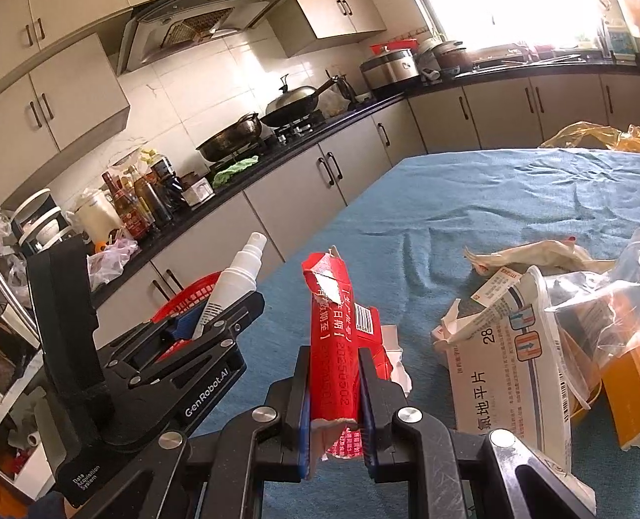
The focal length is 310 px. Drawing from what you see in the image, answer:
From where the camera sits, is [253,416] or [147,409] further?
[147,409]

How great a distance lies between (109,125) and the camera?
932mm

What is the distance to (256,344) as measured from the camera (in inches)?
11.64

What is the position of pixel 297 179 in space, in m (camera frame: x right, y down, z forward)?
(-0.088, -0.308, 1.143)

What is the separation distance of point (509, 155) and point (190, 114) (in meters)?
1.449

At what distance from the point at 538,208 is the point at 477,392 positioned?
0.266 meters

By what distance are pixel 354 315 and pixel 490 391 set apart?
0.230ft

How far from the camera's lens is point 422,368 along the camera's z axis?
0.192m

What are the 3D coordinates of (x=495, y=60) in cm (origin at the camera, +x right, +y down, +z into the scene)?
(104.2, -123.1, 132.8)

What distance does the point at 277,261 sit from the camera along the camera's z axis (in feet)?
3.711

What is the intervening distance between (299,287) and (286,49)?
183.2 centimetres

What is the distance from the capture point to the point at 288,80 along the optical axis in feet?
5.435

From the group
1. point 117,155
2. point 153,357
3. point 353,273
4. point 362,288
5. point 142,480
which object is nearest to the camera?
point 142,480

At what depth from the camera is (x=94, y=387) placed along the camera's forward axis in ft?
0.307

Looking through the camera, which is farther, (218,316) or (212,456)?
(218,316)

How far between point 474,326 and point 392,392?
0.057 m

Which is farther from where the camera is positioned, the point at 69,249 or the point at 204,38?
the point at 204,38

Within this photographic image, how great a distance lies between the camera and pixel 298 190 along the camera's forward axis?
1156 mm

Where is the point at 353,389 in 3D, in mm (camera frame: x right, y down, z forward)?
(10, 41, 89)

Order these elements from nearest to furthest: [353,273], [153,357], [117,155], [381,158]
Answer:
[153,357] < [353,273] < [117,155] < [381,158]

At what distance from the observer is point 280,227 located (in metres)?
1.122

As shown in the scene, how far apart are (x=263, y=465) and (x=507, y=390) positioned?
4.02 inches

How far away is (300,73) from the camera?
1.702 m
